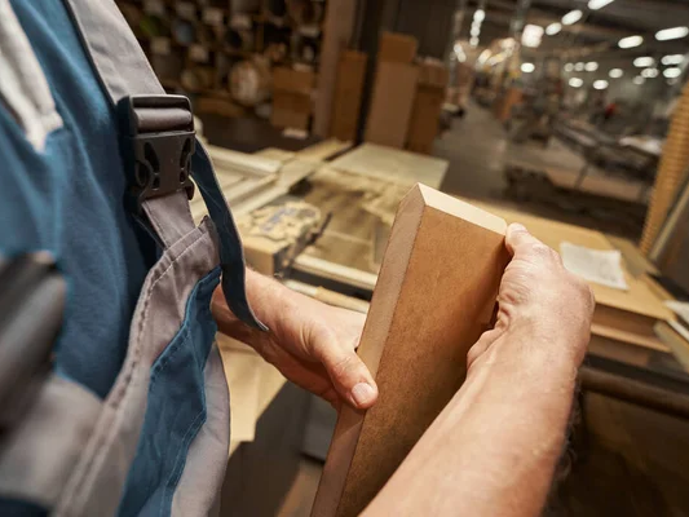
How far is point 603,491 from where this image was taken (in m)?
1.67

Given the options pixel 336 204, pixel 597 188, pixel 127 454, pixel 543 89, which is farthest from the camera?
pixel 543 89

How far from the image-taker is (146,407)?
1.35ft

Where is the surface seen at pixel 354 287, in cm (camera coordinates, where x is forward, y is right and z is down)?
(128, 3, 9)

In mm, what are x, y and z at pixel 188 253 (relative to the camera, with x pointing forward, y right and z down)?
(496, -186, -5)

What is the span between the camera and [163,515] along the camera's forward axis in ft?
1.57

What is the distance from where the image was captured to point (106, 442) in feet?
1.08

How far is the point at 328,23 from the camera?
3.78m

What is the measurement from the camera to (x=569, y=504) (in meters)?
1.60

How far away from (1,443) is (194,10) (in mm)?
4897

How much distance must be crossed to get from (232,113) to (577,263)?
3.90 meters

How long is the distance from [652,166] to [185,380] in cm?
747

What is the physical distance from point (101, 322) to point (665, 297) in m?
1.85

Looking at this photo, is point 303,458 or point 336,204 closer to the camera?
point 303,458

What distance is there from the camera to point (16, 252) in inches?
12.3

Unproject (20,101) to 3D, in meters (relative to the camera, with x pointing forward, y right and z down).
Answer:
(0.32, -0.25, -0.12)

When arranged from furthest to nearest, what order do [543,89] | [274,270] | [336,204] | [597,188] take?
[543,89]
[597,188]
[336,204]
[274,270]

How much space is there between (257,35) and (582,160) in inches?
327

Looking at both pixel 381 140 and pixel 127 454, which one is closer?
pixel 127 454

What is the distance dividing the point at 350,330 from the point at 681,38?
1455cm

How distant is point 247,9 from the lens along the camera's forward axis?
13.4 feet

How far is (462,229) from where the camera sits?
51 centimetres

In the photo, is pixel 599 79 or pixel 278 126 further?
pixel 599 79
